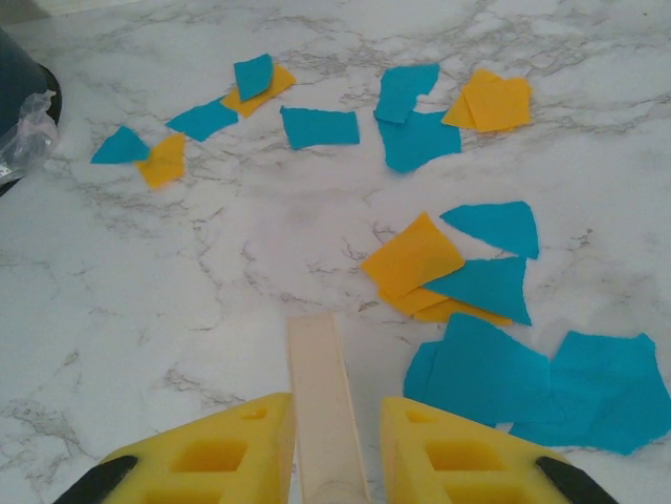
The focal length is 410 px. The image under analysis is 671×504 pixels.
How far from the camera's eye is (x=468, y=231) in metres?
0.291

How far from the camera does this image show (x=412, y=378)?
25.6cm

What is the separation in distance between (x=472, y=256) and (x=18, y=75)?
449mm

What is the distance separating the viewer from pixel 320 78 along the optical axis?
38.3 cm

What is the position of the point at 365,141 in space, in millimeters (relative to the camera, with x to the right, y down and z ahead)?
(25, -95, 343)

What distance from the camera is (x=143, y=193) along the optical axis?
1.190ft

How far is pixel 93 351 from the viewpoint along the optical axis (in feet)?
1.003

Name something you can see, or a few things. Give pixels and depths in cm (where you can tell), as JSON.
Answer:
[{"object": "brush", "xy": [323, 389]}, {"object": "paper scraps", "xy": [439, 263], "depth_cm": 28.3}]

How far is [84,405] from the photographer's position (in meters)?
0.288

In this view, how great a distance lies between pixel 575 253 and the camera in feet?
0.889

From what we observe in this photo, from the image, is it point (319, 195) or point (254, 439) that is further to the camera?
point (319, 195)

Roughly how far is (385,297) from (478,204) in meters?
0.098

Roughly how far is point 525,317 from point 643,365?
0.067 m

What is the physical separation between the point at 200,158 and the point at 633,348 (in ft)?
1.154

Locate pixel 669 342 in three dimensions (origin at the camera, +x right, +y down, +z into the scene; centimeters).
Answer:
(19.5, 5.1, 23.9)

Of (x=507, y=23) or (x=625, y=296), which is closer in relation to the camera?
(x=625, y=296)

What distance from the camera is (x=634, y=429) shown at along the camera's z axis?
22.2cm

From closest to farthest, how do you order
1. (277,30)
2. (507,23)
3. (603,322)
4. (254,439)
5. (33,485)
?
(254,439) < (603,322) < (33,485) < (507,23) < (277,30)
